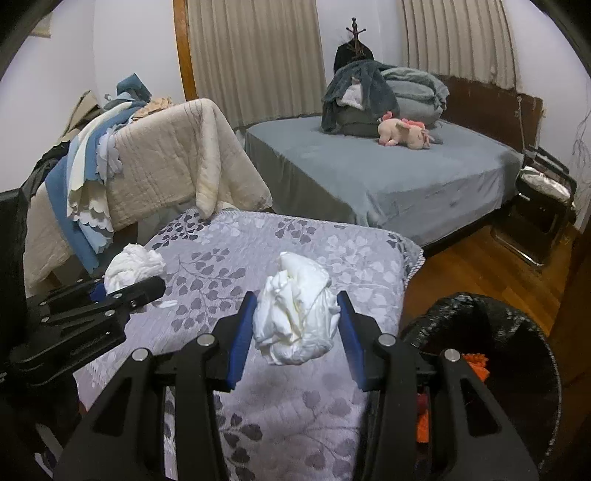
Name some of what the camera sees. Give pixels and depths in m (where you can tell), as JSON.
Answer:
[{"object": "black chair", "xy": [543, 207]}, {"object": "black bag", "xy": [480, 315], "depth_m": 0.224}]

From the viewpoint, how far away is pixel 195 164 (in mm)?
549

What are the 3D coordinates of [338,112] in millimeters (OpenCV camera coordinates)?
(269, -844, 1286)

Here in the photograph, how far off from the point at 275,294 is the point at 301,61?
2808 millimetres

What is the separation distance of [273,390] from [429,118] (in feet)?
4.782

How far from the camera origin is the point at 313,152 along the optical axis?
1006 millimetres

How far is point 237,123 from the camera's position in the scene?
2.203 meters

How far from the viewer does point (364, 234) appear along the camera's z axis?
426 mm

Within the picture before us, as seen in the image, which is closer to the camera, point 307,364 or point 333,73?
point 307,364

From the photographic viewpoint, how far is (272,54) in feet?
5.990

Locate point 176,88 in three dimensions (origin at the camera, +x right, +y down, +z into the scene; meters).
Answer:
(-1.264, -1.610, 1.719)

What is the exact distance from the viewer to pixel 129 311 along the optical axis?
120mm

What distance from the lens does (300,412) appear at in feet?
0.656

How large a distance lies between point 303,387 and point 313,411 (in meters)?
0.034

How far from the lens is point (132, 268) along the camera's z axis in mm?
148

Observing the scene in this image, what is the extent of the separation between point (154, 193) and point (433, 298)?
1110 millimetres

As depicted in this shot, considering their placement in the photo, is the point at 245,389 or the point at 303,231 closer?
the point at 245,389

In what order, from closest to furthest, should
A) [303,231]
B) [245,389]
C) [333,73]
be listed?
1. [245,389]
2. [303,231]
3. [333,73]
